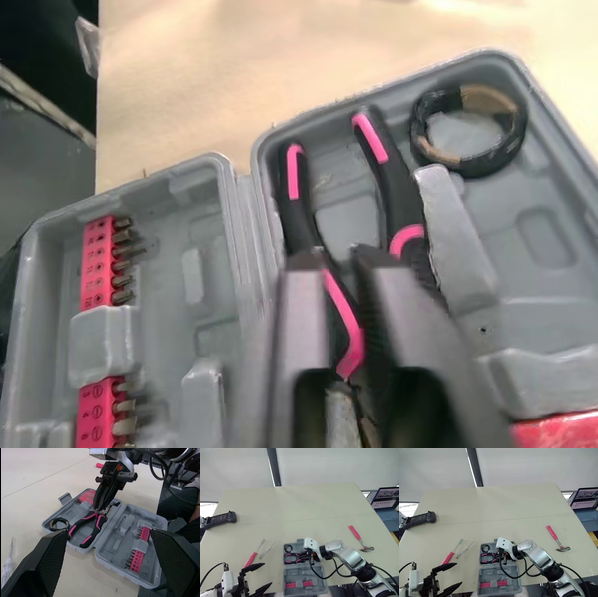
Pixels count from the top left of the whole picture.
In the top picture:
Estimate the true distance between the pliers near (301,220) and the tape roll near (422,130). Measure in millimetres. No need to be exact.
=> About 64 mm, straight-line.
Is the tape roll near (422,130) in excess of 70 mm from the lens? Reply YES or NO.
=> YES
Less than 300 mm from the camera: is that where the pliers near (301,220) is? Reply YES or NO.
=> YES
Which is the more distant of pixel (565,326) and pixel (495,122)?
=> pixel (495,122)
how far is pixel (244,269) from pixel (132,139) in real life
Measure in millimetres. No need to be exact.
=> Roughly 137 mm.
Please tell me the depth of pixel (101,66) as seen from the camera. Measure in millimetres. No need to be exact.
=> Depth: 273 mm.
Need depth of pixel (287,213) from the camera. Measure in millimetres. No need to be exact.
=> 155 mm.
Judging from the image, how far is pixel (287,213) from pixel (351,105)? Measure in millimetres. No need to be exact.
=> 57 mm or so.
